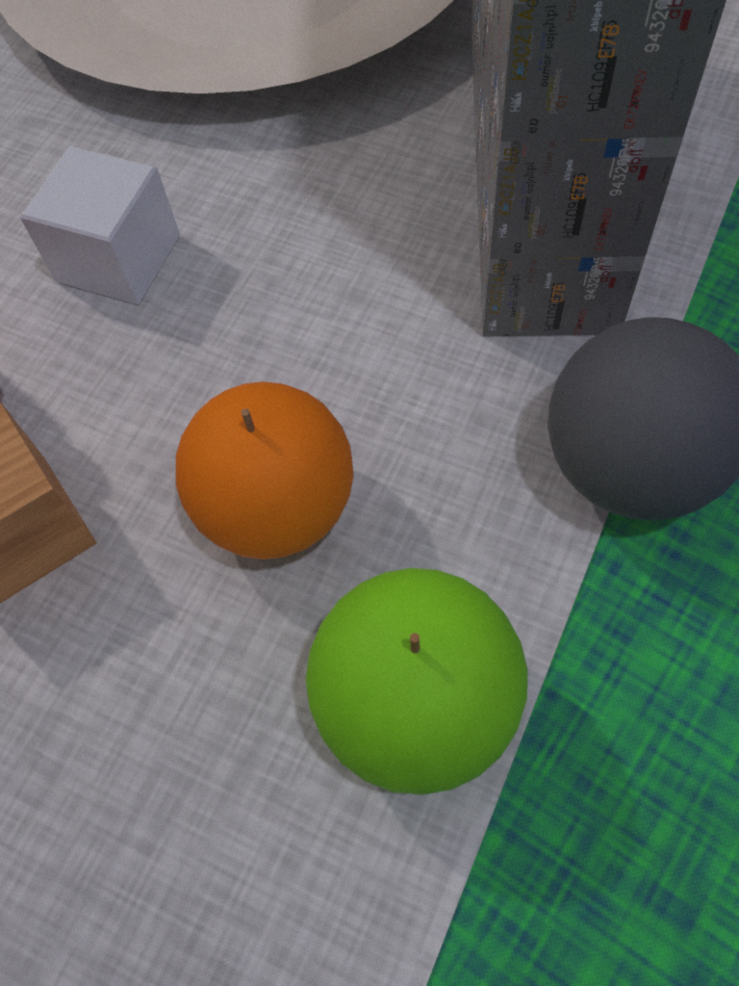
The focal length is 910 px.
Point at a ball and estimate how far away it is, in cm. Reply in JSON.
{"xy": [649, 419], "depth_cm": 27.0}
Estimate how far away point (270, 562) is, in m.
0.323
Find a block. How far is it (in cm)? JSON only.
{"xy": [102, 224], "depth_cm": 34.5}
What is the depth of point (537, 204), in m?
0.296
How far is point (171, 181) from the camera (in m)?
0.408
